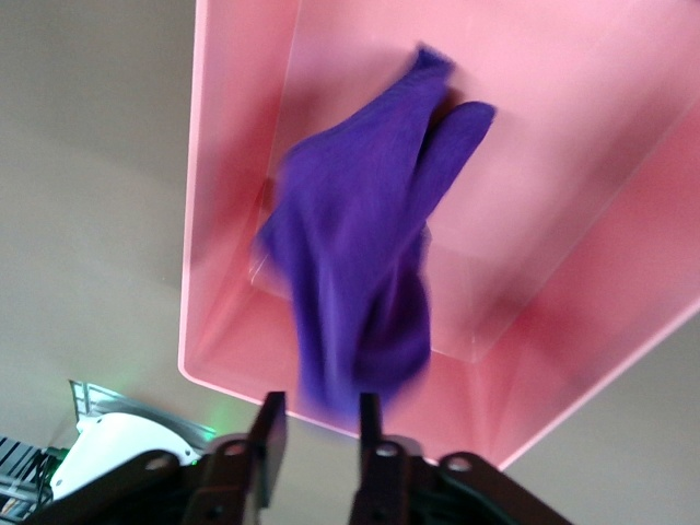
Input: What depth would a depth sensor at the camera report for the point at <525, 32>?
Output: 22.2 centimeters
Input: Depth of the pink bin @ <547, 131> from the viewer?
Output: 25.1 centimeters
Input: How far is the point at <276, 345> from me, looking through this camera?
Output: 34.3 centimeters
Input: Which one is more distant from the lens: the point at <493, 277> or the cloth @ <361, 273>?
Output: the point at <493, 277>
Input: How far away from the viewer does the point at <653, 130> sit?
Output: 23.9 centimeters
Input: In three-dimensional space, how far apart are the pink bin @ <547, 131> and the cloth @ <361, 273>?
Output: 14.8 centimeters
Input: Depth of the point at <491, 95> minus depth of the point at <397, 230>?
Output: 3.3 centimeters
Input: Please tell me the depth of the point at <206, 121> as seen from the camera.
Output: 18.8 centimeters
